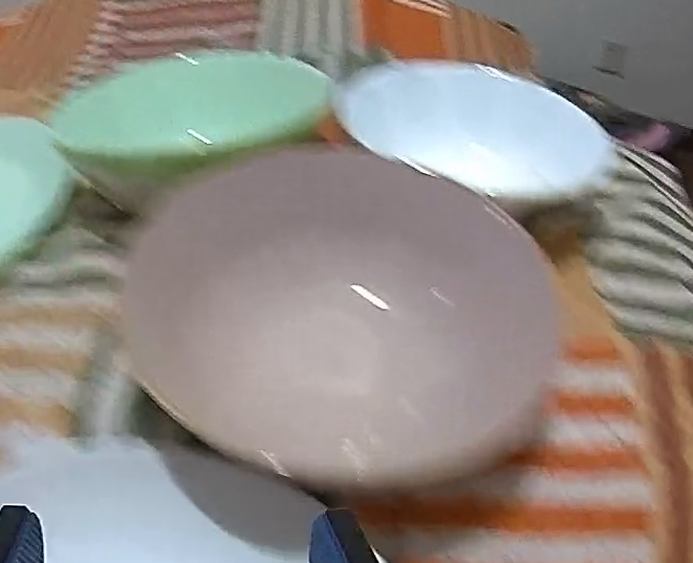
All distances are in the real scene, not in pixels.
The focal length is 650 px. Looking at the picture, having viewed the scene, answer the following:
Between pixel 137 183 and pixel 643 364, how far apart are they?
23.7 centimetres

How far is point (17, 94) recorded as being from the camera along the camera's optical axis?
601mm

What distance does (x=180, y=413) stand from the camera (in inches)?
7.22

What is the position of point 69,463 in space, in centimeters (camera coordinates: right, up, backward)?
(-9.2, -6.1, -19.8)

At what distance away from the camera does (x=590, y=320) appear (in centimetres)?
28.4

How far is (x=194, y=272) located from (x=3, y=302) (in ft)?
0.35

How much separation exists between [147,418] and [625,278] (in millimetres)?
238

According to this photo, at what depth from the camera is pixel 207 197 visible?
259 mm

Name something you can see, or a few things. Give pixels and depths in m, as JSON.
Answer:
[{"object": "blanket", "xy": [663, 408], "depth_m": 0.250}]

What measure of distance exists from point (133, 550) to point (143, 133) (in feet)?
0.81

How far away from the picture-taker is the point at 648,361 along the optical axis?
0.27 m

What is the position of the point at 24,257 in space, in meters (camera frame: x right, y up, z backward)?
(-0.164, 0.016, -0.306)

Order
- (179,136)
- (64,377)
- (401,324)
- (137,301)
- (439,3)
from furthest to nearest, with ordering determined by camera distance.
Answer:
(439,3), (179,136), (401,324), (64,377), (137,301)

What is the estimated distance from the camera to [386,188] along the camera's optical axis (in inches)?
10.89

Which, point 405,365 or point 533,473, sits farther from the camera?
point 405,365

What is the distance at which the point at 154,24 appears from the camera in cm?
68.9

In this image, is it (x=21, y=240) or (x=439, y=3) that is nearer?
(x=21, y=240)

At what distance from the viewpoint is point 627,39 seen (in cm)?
164.2
